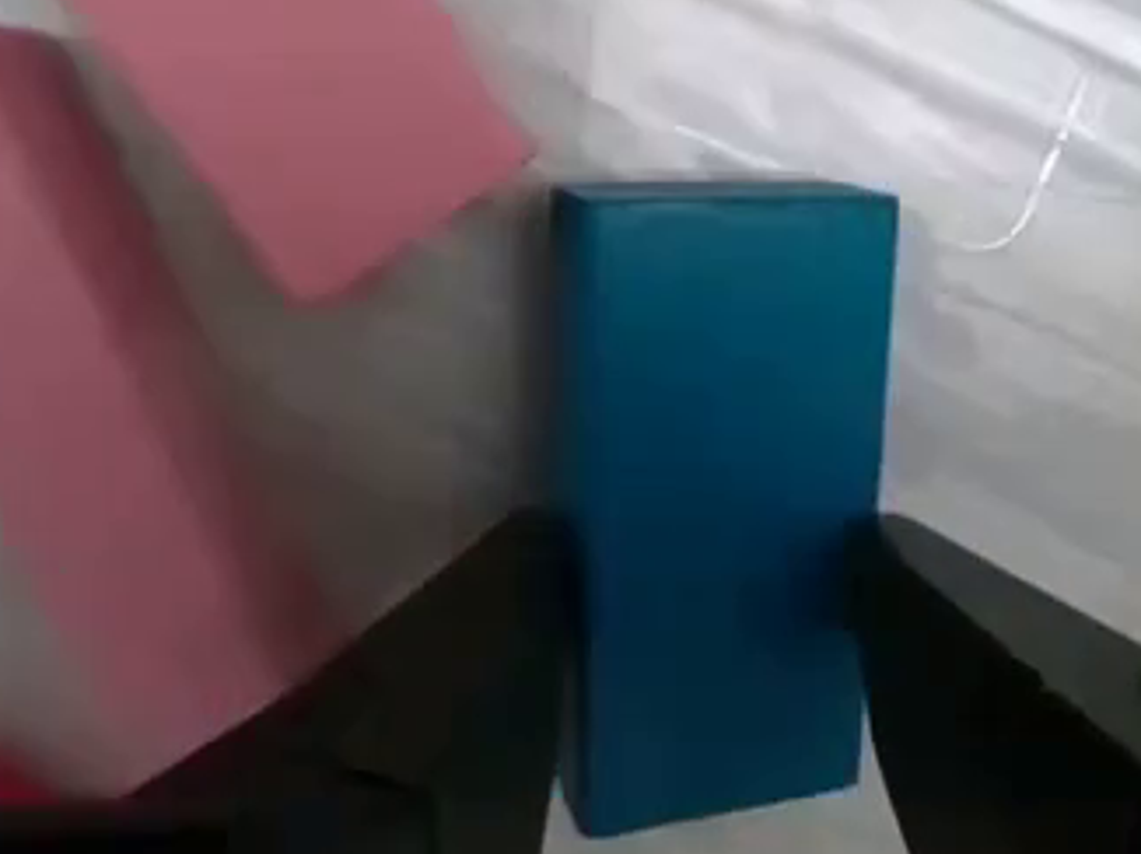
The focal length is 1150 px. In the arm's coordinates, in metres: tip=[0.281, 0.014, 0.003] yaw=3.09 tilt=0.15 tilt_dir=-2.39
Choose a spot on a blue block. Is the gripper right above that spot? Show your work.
Blue block: at (726, 278)
Going straight down, the gripper lands at: (725, 556)
Error right in the image ≈ -0.001 m
Error up in the image ≈ 0.028 m
Image right, in the arm's axes = (cos(yaw), sin(yaw)) = (cos(3.09), sin(3.09)) = (-0.999, 0.052)
Image up, in the arm's axes = (-sin(yaw), cos(yaw)) = (-0.052, -0.999)
Move = error right * image right + error up * image up = -0.001 * (-0.999, 0.052) + 0.028 * (-0.052, -0.999) = (0.000, -0.028) m
Goal = tip + move = (0.281, 0.014) + (0.000, -0.028) = (0.281, -0.014) m
Distance to move = sqrt(0.000^2 + (-0.028)^2) = 0.028 m
Lined up (within 0.02 m)? 0.028 >= 0.02, so no
